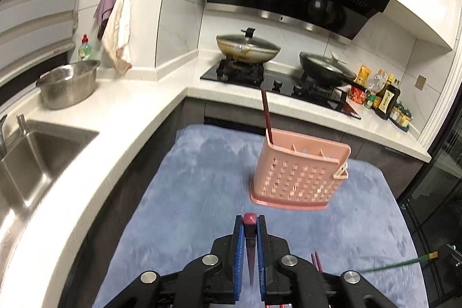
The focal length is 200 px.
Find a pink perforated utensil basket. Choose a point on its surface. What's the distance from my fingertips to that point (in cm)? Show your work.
Where the fingertips would meet: at (249, 221), depth ≈ 13.1 cm
Pink perforated utensil basket: at (299, 172), depth ≈ 36.4 cm
Forward = object depth − fingertip depth = 36.4 − 13.1 = 23.3 cm
Right of the fingertips ≈ 9.1 cm
Down from the fingertips ≈ -2.7 cm
Total distance = √(forward² + right² + down²) = √(23.3² + 9.1² + (-2.7)²) = 25.2 cm
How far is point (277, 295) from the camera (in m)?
0.062
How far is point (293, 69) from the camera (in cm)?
115.1
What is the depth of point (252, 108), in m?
0.757
